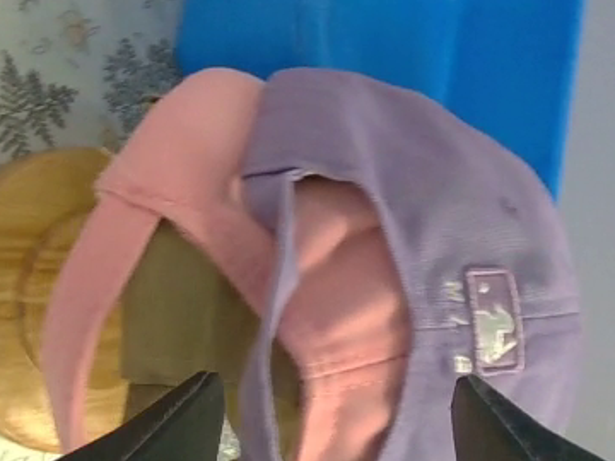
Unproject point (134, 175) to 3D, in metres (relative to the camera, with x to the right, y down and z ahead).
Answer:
(-0.045, -0.014, 0.179)

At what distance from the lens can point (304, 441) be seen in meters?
0.17

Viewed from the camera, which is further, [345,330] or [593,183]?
[593,183]

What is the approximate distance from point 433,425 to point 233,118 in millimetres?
107

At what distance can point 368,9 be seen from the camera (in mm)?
569

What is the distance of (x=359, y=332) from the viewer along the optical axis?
176 mm

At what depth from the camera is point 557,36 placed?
0.64 metres

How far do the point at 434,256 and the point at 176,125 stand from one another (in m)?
0.08

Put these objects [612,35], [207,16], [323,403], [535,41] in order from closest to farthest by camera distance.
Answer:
[323,403] < [207,16] < [535,41] < [612,35]

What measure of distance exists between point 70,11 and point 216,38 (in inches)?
2.86

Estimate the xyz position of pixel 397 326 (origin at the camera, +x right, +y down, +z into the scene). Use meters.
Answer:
(0.025, 0.026, 0.179)

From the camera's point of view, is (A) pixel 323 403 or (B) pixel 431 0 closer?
(A) pixel 323 403

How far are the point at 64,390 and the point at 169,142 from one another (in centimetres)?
7.1

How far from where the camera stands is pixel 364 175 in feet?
0.61

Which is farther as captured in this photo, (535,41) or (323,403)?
(535,41)

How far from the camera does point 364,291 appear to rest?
7.06 inches

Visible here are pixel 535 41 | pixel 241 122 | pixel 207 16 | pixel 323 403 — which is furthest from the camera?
pixel 535 41

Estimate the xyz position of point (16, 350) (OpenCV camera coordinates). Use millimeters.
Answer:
(-132, 55, 305)

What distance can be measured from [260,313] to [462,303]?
57mm

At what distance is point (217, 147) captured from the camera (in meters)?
0.19

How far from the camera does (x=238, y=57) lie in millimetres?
357

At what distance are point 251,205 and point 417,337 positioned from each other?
58mm

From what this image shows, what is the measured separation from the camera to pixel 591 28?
0.83 meters
